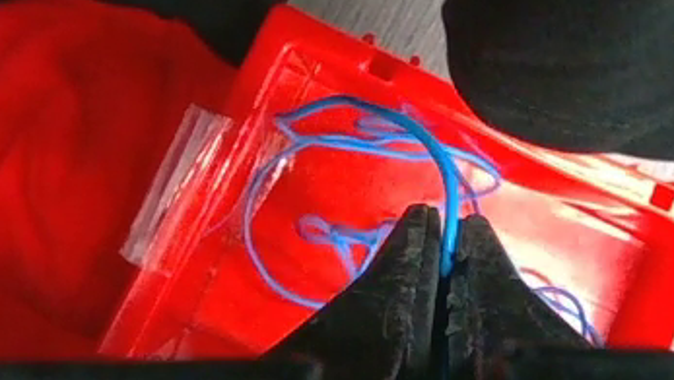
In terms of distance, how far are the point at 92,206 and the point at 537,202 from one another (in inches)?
6.18

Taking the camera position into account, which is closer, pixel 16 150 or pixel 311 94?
pixel 311 94

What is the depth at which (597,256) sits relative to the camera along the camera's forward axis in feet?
1.003

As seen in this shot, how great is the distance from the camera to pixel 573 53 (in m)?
0.106

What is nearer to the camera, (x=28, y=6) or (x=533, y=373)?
(x=533, y=373)

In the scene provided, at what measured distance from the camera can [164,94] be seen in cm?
30.1

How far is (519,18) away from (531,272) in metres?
0.211

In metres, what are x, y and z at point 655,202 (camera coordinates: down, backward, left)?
(0.004, -0.235, -0.092)

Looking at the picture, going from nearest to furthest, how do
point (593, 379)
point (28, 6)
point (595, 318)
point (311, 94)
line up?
point (593, 379)
point (311, 94)
point (28, 6)
point (595, 318)

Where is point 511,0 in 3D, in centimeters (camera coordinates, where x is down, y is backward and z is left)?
(-2.5, -10.8, -2.3)

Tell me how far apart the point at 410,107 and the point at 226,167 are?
0.177 feet

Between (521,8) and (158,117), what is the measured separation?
21.4cm

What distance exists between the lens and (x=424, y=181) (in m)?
0.304

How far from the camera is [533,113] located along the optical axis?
132mm

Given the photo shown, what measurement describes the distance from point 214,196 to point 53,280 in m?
0.091

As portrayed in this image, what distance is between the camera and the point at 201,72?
0.964 ft

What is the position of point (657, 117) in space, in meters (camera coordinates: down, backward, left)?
(-0.012, -0.129, -0.051)

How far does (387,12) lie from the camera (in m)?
0.310

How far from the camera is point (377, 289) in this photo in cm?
10.5

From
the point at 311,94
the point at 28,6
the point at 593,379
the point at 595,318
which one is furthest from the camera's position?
the point at 595,318

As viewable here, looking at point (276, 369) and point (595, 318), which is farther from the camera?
point (595, 318)

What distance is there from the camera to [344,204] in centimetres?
30.5

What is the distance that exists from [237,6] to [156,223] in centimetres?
8.3
